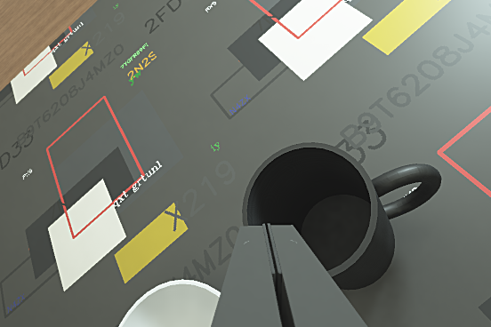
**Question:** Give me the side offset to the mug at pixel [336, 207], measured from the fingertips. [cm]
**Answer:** Something like 6.9 centimetres right.

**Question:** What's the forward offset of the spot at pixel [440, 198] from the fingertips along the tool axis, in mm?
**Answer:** Roughly 130 millimetres.

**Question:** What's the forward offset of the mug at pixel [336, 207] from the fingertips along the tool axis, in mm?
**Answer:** About 155 millimetres, forward only.

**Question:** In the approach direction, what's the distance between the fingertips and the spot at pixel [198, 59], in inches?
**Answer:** That'd be 12.5 inches.

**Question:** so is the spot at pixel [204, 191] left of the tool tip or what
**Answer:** yep

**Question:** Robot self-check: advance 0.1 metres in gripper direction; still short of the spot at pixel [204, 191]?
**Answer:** yep

